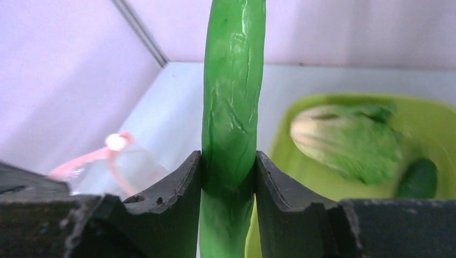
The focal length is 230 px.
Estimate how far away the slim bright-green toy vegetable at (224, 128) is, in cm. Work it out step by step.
Physical size ≈ 2.8 cm
Endpoints: (202, 127), (256, 130)
Size in pixels = √((256 - 202)² + (130 - 127)²) = 54 px
Distance = focal length · physical size / size in pixels = 230 · 2.8 / 54 = 11.9 cm
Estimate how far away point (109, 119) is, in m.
0.747
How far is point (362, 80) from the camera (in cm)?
52.0
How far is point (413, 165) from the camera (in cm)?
36.2
